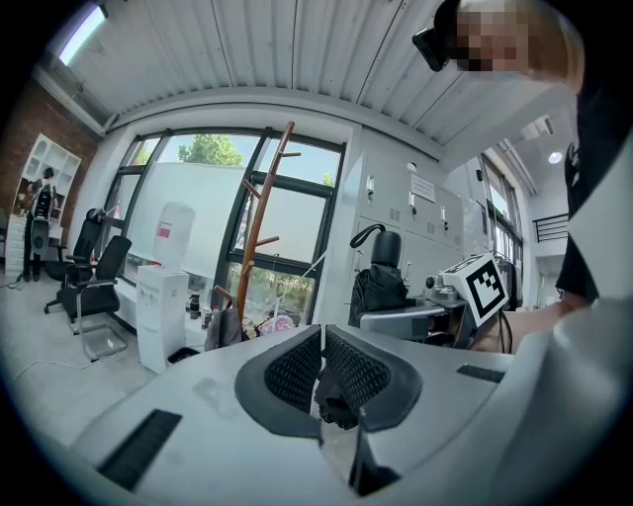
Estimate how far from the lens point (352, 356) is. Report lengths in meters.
0.078 m
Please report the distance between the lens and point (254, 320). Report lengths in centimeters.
129.4 cm
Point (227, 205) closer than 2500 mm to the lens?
yes
